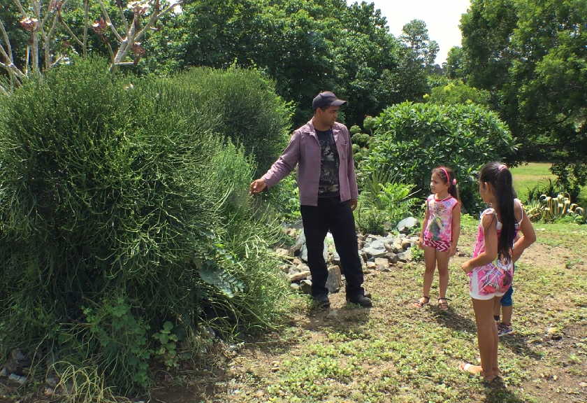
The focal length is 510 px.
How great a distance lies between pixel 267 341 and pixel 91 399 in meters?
1.38

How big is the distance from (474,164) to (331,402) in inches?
273

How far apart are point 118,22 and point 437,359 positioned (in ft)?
59.3

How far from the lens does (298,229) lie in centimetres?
667

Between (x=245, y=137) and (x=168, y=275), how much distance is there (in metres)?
4.57

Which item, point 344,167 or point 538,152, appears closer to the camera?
point 344,167

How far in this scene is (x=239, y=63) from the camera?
16.4 meters

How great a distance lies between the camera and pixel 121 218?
121 inches

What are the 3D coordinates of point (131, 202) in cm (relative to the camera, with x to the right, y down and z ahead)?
(-99, 1, 314)

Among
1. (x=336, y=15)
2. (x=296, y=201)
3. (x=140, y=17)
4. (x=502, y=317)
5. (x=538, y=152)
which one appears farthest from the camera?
(x=336, y=15)

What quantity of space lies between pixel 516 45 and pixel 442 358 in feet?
54.1

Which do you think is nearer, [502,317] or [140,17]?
[502,317]

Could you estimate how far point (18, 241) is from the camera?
127 inches

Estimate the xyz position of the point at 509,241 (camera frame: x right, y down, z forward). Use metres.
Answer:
(1.37, 0.25, 3.26)

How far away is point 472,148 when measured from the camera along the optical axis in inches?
364

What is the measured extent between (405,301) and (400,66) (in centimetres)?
1949

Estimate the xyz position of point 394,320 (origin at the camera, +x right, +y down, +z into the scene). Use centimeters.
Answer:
(86, 100, 435)

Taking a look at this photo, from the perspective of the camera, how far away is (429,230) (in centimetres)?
457

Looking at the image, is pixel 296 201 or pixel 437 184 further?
pixel 296 201

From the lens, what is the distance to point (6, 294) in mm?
3385

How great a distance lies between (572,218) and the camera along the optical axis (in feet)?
34.7

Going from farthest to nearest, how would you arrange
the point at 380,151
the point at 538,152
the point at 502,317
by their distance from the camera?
the point at 538,152 > the point at 380,151 > the point at 502,317

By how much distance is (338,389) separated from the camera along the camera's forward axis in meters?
3.27
